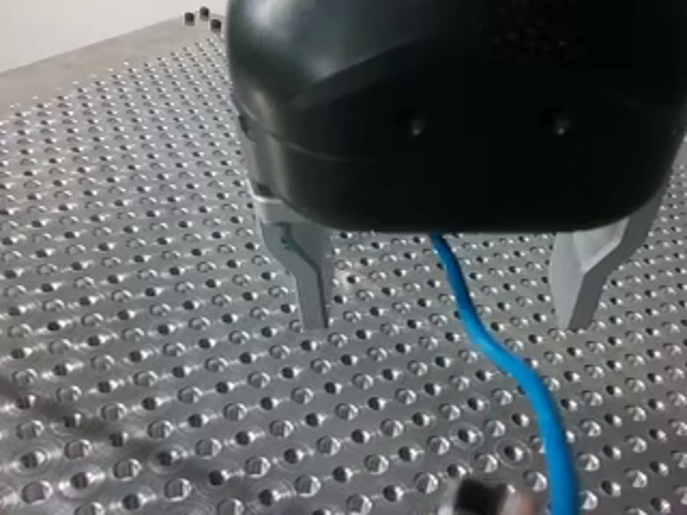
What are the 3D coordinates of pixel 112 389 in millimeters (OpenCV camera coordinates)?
(-92, 53, 269)

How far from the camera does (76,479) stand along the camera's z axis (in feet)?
0.76

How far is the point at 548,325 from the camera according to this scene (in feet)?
1.11

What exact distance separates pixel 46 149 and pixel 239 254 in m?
0.16

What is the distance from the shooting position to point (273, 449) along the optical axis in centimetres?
25.1

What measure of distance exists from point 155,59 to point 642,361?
1.560 feet

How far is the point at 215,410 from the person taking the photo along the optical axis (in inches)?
10.41

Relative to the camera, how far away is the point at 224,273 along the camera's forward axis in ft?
1.12

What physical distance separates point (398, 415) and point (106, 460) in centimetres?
11.3

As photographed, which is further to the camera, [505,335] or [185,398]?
[505,335]

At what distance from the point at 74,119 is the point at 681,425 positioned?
0.42 m

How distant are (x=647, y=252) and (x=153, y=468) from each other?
1.089 feet

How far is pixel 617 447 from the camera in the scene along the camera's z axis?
271 millimetres

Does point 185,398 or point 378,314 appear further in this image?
point 378,314

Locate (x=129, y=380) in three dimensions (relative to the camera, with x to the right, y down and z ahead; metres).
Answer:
(-0.086, 0.050, 0.272)

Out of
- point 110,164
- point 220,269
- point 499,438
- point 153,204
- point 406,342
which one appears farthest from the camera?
point 110,164

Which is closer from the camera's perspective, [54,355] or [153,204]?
[54,355]

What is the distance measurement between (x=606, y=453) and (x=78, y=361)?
22.6 cm

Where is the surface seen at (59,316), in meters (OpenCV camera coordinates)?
(-0.125, 0.026, 0.299)

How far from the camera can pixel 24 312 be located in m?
0.30

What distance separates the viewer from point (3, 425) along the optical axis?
0.25 metres

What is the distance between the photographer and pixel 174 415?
26.0cm

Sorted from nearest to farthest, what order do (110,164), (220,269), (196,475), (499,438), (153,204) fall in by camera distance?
(196,475) < (499,438) < (220,269) < (153,204) < (110,164)
